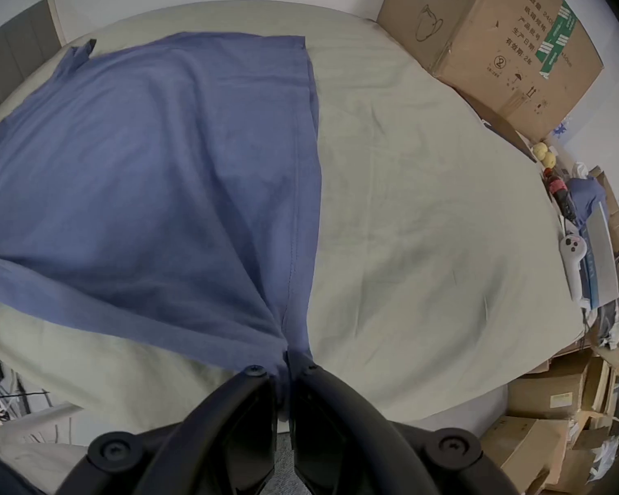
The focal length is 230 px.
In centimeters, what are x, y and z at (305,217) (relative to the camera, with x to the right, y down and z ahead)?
(-0.2, -2.2, 16.6)

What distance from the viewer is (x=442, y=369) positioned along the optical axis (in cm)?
14.7

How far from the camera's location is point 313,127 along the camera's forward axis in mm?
212

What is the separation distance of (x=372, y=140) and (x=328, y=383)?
23.1cm

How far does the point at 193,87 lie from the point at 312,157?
16.2 centimetres

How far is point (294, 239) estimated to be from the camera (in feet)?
0.512

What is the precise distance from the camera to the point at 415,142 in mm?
247

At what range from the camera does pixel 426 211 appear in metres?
0.205

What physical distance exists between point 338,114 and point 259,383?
25.9cm

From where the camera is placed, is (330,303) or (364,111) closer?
(330,303)

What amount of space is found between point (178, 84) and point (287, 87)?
0.418ft

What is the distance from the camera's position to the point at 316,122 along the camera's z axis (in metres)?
0.217

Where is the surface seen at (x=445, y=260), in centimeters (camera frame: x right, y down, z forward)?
(12.3, 1.1, 18.7)

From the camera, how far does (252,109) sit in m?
0.202

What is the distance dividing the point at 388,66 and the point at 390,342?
0.470m

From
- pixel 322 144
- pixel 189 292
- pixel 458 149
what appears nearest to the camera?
pixel 189 292

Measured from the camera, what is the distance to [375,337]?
5.80 inches

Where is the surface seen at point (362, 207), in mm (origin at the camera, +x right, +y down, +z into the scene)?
(44, -33, 188)

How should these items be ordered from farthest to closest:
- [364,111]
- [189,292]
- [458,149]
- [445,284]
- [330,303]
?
[458,149] → [364,111] → [445,284] → [330,303] → [189,292]

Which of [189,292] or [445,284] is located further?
[445,284]

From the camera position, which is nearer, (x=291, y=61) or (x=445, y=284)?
(x=445, y=284)

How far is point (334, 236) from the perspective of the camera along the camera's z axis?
17.1 cm

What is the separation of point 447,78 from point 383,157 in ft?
1.526
